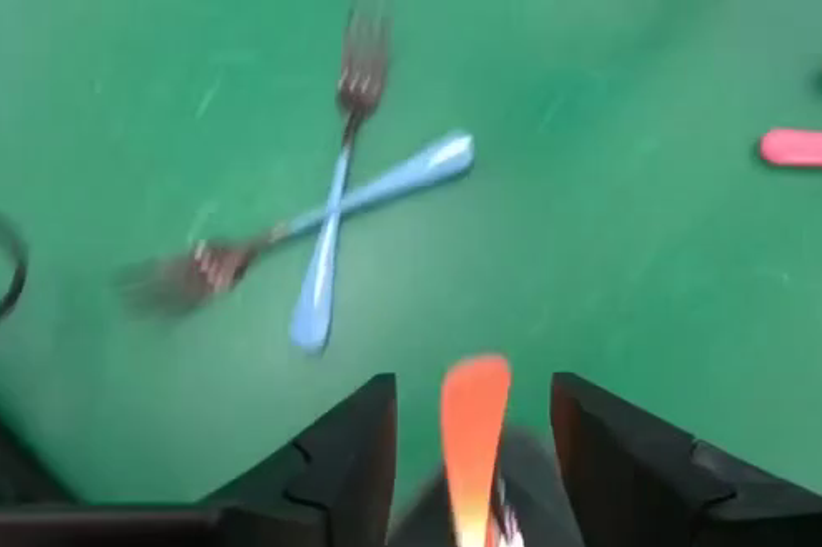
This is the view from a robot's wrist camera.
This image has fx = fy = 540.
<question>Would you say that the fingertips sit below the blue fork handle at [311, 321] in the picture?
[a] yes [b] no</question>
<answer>[a] yes</answer>
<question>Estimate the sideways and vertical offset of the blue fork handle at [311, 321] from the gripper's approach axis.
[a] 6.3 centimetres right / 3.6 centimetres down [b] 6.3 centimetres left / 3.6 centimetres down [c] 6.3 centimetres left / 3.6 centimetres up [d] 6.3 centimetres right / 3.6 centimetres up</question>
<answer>[b] 6.3 centimetres left / 3.6 centimetres down</answer>
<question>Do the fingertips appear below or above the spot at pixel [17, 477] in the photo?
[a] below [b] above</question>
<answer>[b] above</answer>
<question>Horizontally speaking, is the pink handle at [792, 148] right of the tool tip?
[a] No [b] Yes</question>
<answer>[b] Yes</answer>
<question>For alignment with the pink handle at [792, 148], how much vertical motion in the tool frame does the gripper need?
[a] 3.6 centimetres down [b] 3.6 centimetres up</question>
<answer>[b] 3.6 centimetres up</answer>
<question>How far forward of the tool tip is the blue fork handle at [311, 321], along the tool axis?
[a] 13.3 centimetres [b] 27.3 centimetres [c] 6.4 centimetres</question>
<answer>[a] 13.3 centimetres</answer>
